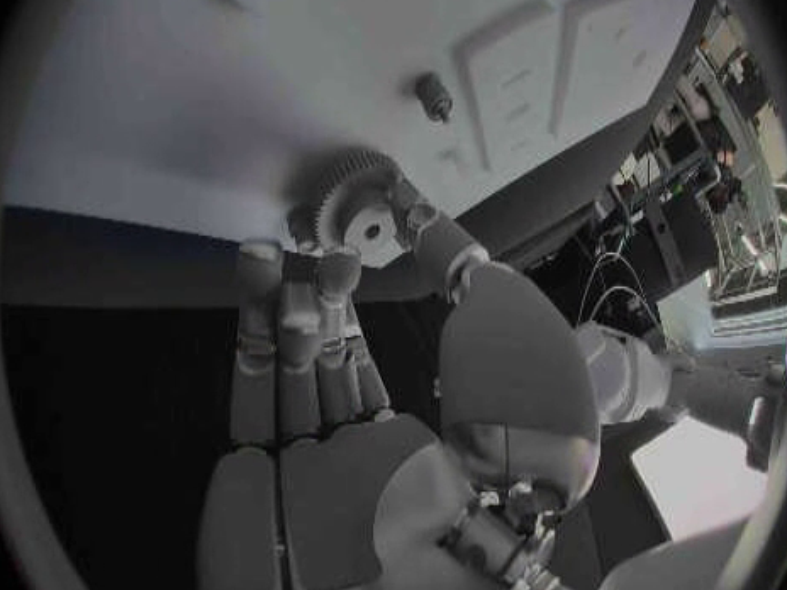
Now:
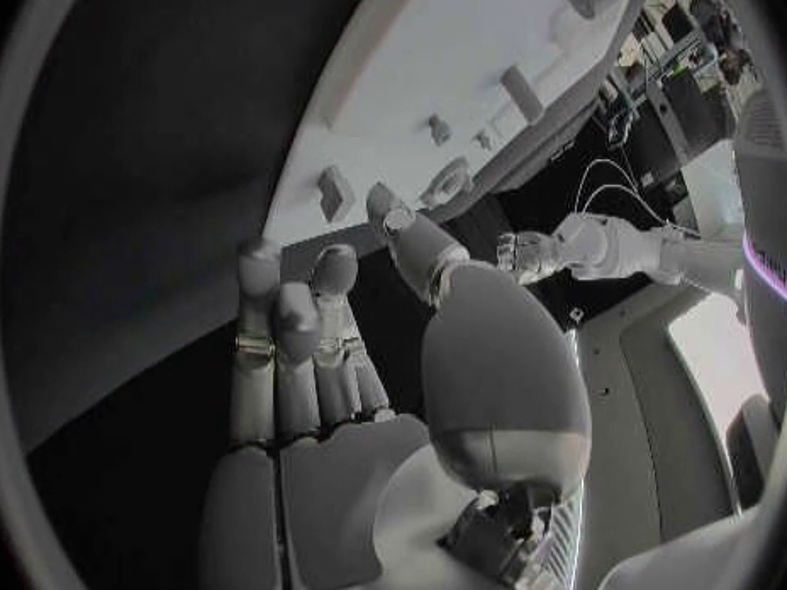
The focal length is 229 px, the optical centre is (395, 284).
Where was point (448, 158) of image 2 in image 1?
[342, 109]
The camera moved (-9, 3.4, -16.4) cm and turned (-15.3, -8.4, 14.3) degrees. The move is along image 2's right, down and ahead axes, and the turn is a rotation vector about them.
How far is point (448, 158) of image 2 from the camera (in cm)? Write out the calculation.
In image 1: (342, 109)
Lens distortion: too large to triangulate
Depth: about 24.0 cm
